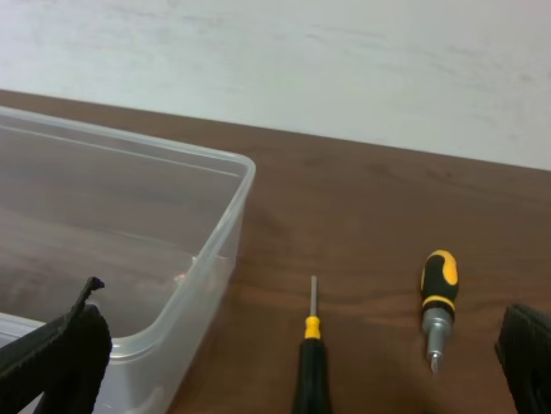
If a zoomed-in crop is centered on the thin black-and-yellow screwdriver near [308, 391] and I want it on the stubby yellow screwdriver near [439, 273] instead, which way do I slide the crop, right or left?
right
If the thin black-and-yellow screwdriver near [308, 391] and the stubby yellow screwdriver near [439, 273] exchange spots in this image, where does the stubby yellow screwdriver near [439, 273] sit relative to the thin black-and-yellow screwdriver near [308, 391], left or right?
left
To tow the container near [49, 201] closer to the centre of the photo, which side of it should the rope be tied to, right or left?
right
